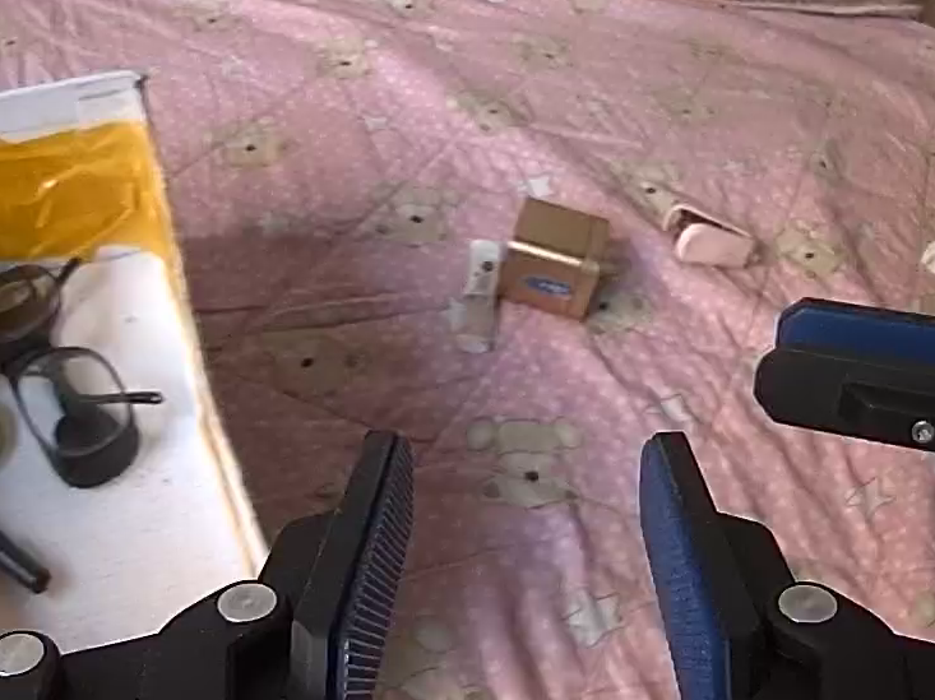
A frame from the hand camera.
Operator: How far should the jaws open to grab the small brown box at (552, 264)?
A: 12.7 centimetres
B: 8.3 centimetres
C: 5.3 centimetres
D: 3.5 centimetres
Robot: C
